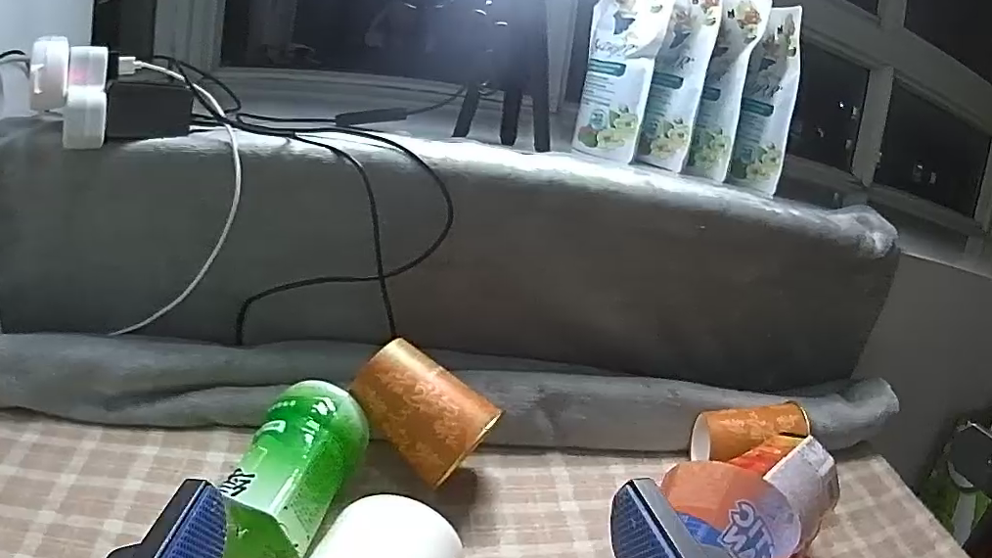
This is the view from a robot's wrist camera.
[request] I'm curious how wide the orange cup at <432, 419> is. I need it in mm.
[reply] 58 mm
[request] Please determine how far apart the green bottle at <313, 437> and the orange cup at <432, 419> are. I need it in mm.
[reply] 72 mm
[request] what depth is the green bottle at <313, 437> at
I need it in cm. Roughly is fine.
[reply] 34 cm
